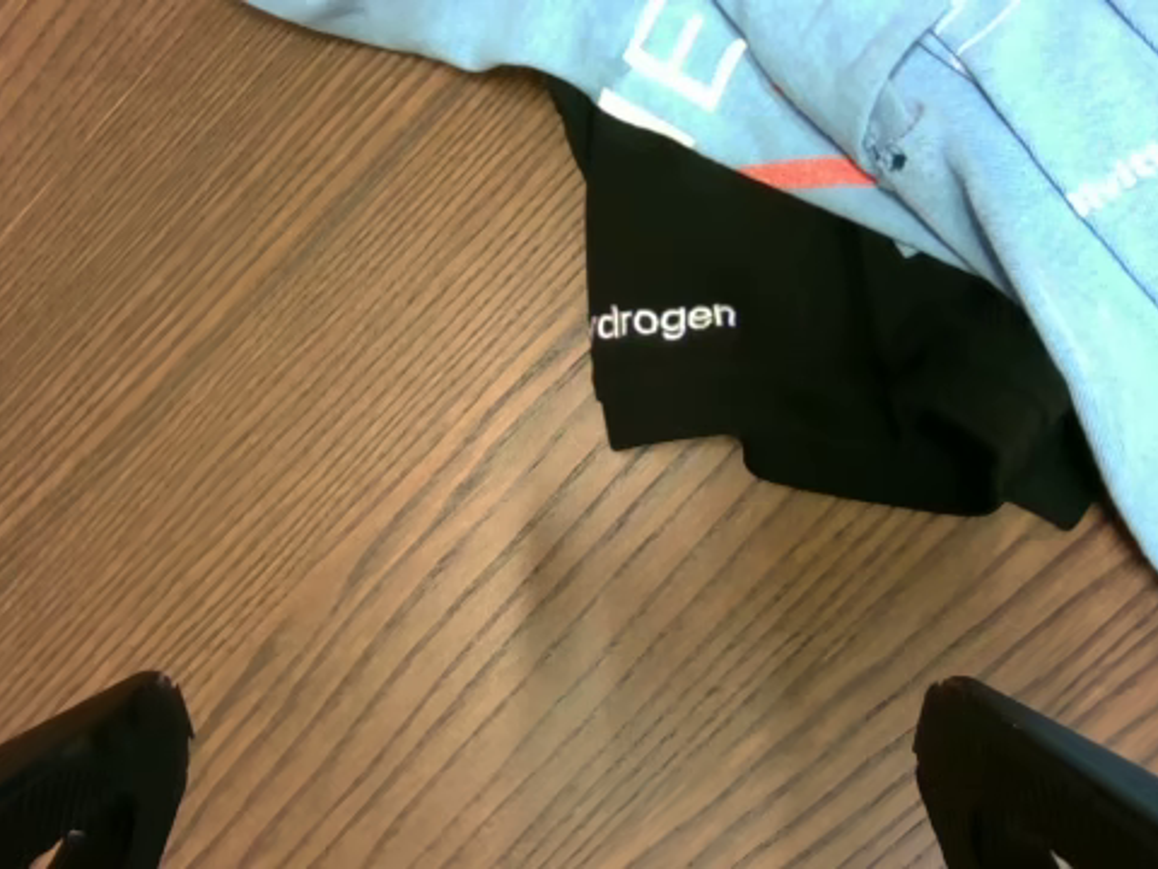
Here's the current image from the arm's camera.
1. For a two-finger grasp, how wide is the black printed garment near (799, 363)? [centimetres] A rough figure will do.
7 cm
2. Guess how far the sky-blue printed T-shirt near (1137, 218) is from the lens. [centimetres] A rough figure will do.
That's 19 cm.
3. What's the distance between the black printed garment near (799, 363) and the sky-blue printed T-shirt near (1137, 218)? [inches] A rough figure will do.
It comes to 3 in.
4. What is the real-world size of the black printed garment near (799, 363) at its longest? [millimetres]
149 mm end to end.
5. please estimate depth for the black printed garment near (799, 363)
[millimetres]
215 mm from the camera.
